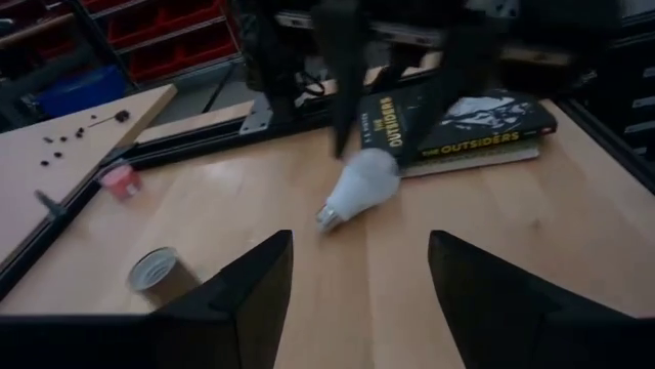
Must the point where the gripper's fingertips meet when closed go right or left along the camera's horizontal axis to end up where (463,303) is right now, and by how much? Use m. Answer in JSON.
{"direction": "right", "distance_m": 0.024}

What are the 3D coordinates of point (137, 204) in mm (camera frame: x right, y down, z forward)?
(-300, 28, 512)

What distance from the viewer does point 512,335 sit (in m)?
0.066

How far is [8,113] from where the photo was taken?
251.2cm

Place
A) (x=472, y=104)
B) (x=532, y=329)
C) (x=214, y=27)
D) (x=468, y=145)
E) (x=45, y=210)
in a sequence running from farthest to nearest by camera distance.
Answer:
(x=214, y=27), (x=45, y=210), (x=472, y=104), (x=468, y=145), (x=532, y=329)

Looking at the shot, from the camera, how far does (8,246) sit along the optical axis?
20.13 inches

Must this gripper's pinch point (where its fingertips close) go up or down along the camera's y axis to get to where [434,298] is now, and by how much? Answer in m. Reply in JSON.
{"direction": "down", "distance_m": 0.066}

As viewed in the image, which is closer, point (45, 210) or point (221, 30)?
point (45, 210)

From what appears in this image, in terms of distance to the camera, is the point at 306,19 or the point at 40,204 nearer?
the point at 306,19

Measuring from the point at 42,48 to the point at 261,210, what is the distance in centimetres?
369.6

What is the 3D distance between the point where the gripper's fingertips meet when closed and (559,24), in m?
0.142

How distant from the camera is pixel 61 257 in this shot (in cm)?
46.0

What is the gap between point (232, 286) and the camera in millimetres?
67

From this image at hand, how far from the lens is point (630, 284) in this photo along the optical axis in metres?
0.215

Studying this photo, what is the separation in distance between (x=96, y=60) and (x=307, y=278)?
11.917 feet

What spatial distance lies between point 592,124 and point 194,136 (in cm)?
57.4

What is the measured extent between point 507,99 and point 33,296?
24.51 inches

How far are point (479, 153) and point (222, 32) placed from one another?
10.172 ft

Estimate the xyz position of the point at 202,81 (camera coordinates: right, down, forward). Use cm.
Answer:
(-112.7, -92.4, 290.0)

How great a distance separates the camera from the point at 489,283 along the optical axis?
0.073m

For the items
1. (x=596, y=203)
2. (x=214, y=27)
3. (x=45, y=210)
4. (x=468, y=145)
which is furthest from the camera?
(x=214, y=27)

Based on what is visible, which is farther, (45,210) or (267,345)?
(45,210)

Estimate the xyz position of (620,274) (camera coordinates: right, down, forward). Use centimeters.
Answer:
(19.6, 5.9, 22.2)

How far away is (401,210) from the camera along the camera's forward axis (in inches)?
13.10

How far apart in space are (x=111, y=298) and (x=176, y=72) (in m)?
3.104

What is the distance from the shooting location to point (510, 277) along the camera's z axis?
7.3 centimetres

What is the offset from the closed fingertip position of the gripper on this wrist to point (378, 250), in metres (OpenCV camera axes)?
(0.034, 0.039, 0.195)
